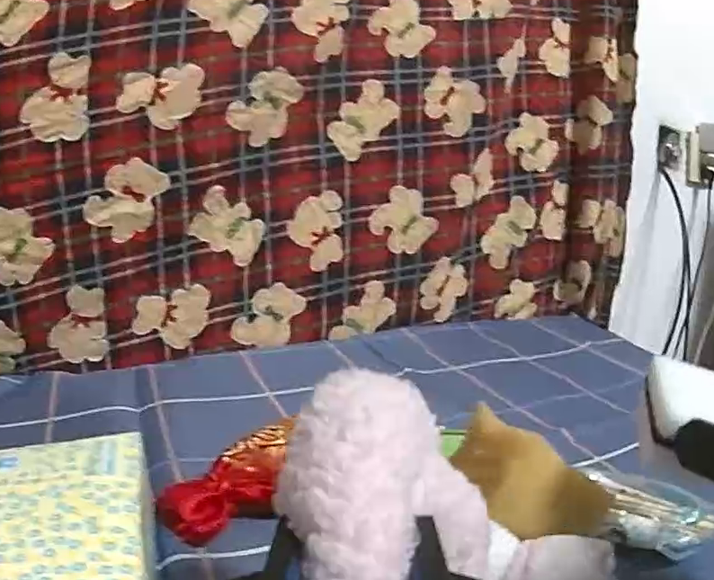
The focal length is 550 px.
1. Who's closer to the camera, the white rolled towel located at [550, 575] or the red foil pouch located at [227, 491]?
Comparing the white rolled towel located at [550, 575] with the red foil pouch located at [227, 491], the nearer to the camera is the white rolled towel.
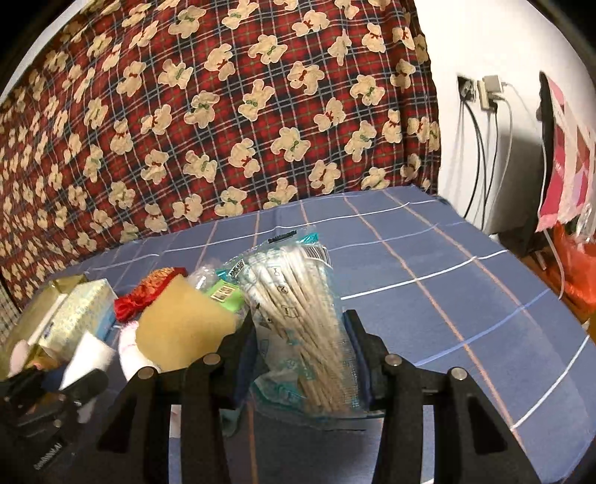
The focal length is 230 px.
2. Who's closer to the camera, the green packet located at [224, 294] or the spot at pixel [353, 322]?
Comparing the green packet located at [224, 294] with the spot at pixel [353, 322], the nearer to the camera is the spot at pixel [353, 322].
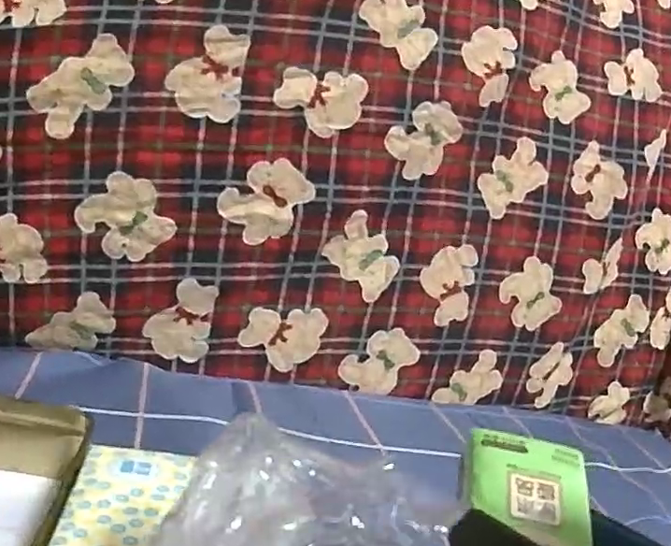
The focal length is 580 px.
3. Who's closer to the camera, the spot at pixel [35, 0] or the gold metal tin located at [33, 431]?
Comparing the spot at pixel [35, 0] with the gold metal tin located at [33, 431], the nearer to the camera is the gold metal tin located at [33, 431].
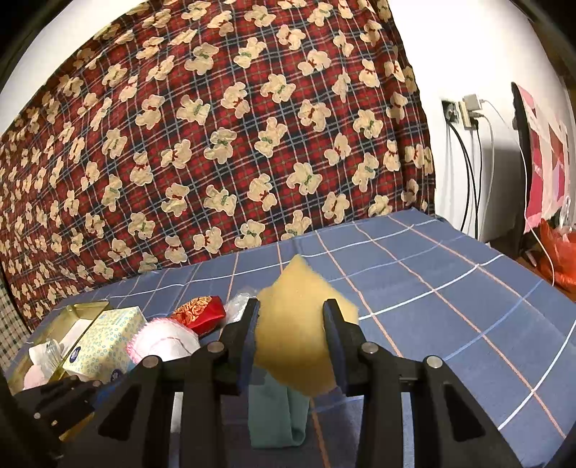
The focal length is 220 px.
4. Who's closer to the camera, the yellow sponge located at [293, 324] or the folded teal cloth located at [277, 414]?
Comparing the yellow sponge located at [293, 324] with the folded teal cloth located at [277, 414], the nearer to the camera is the yellow sponge.
